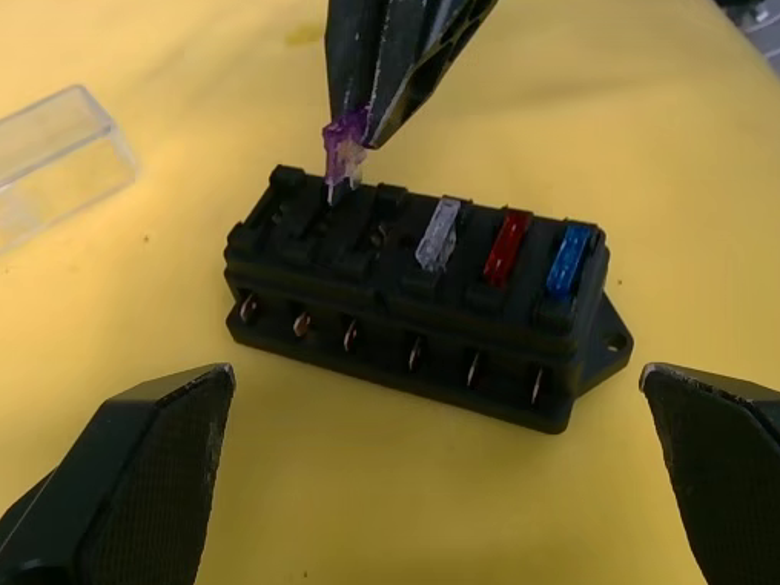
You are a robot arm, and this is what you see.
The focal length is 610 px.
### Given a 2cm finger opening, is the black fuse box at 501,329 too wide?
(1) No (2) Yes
(2)

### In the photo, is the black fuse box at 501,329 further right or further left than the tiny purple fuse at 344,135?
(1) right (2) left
(1)

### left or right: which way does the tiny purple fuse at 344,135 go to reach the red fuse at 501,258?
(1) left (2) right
(2)

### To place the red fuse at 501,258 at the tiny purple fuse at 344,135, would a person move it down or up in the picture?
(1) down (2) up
(2)

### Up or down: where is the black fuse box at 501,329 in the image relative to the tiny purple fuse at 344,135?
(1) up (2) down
(2)

